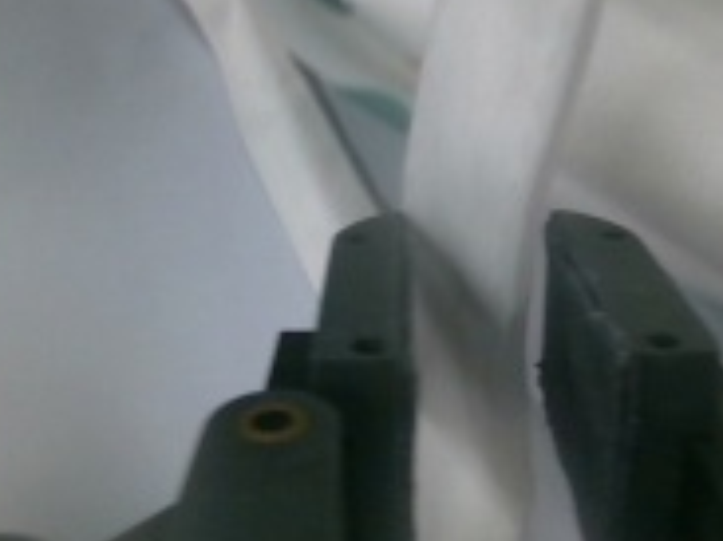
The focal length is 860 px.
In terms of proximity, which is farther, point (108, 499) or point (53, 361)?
point (53, 361)

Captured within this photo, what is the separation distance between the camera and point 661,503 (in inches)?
2.95

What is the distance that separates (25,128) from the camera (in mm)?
280

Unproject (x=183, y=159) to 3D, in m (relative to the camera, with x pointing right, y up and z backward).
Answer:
(-0.051, 0.032, -0.250)

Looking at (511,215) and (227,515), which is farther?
(511,215)

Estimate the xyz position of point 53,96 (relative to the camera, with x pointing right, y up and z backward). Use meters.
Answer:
(-0.101, 0.057, -0.284)

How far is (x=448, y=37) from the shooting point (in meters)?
0.11

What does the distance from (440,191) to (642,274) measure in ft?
0.10

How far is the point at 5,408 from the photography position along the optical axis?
226mm

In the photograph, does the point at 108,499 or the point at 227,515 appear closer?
the point at 227,515

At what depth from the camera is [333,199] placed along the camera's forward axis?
0.710 ft

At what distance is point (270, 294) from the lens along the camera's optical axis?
217mm

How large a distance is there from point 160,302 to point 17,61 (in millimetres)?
126

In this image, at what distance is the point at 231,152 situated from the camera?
0.25m

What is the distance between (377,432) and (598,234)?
3.9 centimetres

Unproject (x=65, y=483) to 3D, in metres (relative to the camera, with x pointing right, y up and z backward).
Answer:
(-0.070, -0.050, -0.209)

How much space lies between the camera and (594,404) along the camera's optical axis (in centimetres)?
8.2

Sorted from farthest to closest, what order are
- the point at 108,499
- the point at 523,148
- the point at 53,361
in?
the point at 53,361, the point at 108,499, the point at 523,148

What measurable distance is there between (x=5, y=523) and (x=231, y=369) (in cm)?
6.4

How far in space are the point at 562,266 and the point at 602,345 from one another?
0.58 inches

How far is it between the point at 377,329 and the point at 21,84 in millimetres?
249

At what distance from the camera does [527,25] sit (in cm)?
9.1

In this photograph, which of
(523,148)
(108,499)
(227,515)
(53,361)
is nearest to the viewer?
(227,515)
